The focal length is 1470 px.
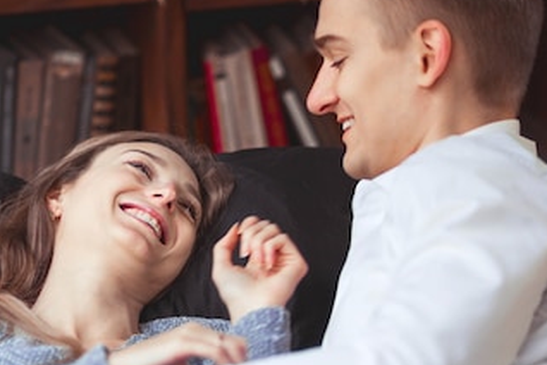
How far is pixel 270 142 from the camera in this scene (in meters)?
3.05

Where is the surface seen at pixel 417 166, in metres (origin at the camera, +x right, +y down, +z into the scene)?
(0.14, -0.02, 1.42)

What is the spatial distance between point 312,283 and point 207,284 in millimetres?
136

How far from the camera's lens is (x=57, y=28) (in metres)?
3.12

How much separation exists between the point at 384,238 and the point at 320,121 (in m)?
1.67

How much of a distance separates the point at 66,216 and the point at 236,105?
122 centimetres

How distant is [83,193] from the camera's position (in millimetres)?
1825

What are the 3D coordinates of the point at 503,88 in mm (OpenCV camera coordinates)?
(246, -100, 1585)

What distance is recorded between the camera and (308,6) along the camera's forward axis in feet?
10.5

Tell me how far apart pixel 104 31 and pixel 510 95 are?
160 centimetres

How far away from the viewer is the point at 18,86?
2903mm

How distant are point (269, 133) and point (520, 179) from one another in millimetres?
1687

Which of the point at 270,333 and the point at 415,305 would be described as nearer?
the point at 415,305

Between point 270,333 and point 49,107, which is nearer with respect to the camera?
point 270,333

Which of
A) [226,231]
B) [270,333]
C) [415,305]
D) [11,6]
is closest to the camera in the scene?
[415,305]

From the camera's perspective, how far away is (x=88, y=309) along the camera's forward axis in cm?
174

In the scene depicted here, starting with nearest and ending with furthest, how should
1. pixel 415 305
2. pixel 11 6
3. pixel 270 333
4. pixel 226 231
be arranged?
pixel 415 305 → pixel 270 333 → pixel 226 231 → pixel 11 6

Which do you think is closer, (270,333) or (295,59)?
(270,333)

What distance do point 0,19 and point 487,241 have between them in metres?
1.99

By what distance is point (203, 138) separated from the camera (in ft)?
10.0

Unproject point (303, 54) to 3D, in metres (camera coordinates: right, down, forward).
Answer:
(0.06, -0.26, 3.04)

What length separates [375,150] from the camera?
158 cm

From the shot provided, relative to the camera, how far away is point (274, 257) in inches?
66.2
